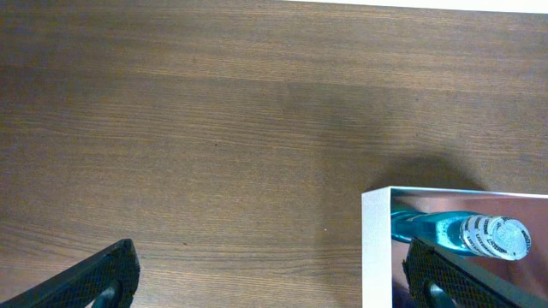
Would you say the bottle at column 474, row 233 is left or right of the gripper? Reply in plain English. Right, judging by the image.
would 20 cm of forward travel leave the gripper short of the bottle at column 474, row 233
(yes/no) no
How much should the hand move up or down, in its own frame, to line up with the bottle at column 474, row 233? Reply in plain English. Shift 8.5 cm down.
